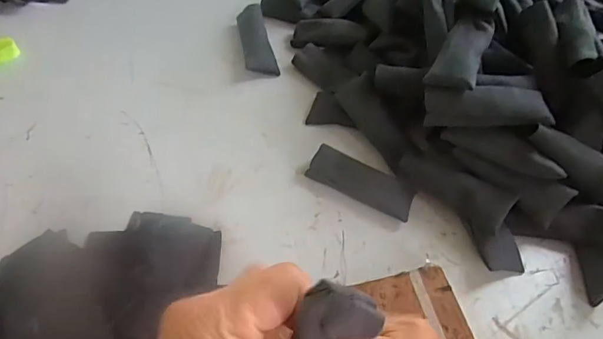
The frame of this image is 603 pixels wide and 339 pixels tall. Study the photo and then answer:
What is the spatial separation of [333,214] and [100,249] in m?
0.207

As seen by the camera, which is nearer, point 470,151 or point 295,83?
point 470,151

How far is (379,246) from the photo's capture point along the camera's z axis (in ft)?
1.390

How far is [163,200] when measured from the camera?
0.442 metres

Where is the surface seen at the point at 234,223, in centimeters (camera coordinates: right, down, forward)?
(-6.2, 5.0, 42.9)

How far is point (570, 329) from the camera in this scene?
0.387m

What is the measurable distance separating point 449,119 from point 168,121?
28.7 centimetres

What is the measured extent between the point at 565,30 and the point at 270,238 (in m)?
0.331

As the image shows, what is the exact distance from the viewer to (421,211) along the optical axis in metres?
0.451

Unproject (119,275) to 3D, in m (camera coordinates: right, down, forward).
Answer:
(-0.148, 0.086, 0.378)

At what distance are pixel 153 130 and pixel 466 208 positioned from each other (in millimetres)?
323

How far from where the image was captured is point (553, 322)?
0.390 meters

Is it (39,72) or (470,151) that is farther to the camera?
(39,72)

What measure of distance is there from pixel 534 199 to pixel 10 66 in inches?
22.86

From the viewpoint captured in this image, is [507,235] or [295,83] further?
[295,83]

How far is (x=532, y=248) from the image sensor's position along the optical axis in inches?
17.15

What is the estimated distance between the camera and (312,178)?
0.457m

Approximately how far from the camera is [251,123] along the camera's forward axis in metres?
0.503

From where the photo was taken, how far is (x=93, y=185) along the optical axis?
446 millimetres

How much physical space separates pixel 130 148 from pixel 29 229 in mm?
119

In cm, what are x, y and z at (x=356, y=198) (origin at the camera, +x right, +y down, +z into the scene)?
(5.3, 2.8, 45.1)

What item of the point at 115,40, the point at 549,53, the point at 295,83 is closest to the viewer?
the point at 549,53

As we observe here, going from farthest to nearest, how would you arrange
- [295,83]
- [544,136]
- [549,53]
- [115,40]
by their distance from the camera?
[115,40] → [295,83] → [549,53] → [544,136]
